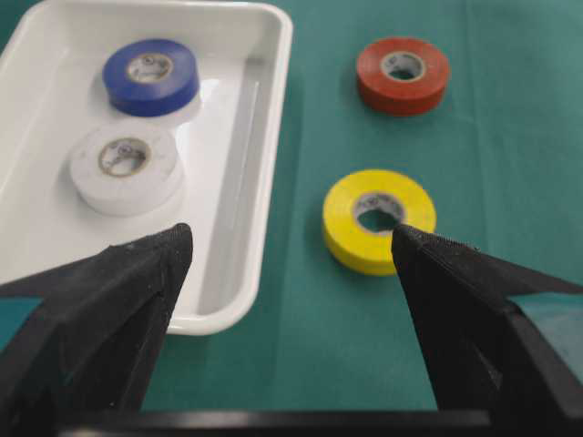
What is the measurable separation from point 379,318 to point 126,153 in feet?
0.716

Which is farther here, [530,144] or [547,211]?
[530,144]

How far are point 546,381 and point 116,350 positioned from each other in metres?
0.091

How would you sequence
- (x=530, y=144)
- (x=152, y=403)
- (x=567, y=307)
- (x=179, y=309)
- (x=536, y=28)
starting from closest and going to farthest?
(x=567, y=307) → (x=152, y=403) → (x=179, y=309) → (x=530, y=144) → (x=536, y=28)

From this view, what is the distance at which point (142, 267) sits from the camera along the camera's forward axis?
0.128 m

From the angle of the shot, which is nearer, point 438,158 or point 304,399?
point 304,399

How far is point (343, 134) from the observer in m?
0.451

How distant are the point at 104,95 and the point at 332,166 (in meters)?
0.202

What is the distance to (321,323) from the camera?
36.2 centimetres

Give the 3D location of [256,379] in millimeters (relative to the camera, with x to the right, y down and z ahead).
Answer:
(-16, 98, 343)

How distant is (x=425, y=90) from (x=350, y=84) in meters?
0.065

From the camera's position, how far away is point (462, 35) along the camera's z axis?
516 millimetres

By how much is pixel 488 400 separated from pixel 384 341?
23.9 centimetres

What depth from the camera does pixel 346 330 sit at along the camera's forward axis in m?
0.359

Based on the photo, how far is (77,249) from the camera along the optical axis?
1.290 ft

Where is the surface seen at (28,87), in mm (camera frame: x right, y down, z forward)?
(-207, -103, 469)

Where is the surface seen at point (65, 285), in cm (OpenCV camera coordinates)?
(-4.2, 1.4, 11.1)

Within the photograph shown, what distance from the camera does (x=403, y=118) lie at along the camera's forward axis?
45.9 cm

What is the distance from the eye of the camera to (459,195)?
0.416 metres

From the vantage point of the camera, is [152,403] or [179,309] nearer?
[152,403]

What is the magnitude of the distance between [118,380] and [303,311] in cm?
24.5

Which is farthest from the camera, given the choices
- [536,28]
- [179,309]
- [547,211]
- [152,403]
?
[536,28]

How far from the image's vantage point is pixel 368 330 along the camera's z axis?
35.9cm
